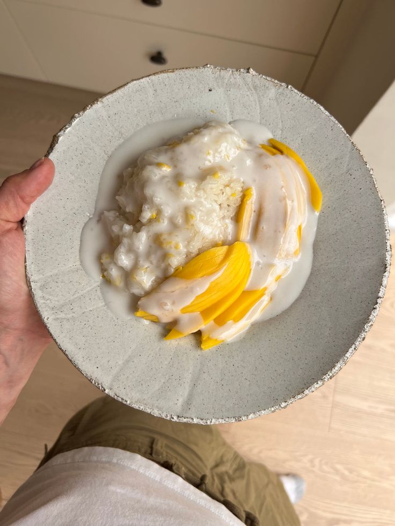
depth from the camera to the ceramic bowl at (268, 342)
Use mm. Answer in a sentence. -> The distance between the lens and the ceramic bowl at (268, 342) is 354 mm.
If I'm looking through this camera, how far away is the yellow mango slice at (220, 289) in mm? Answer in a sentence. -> From the lens, the yellow mango slice at (220, 289) is about 345 mm away.
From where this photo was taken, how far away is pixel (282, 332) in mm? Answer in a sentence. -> The z-distance from the camera to pixel (282, 332) is 356 mm.
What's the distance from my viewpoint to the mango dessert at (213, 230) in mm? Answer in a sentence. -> The picture puts the mango dessert at (213, 230) at a depth of 356 mm.
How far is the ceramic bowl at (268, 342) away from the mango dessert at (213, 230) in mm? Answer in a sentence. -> The distance of the ceramic bowl at (268, 342) from the mango dessert at (213, 230) is about 86 mm.
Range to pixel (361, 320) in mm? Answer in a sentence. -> The camera is separated from pixel (361, 320) by 343 mm.
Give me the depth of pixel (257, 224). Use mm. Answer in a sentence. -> The depth of pixel (257, 224) is 364 mm.
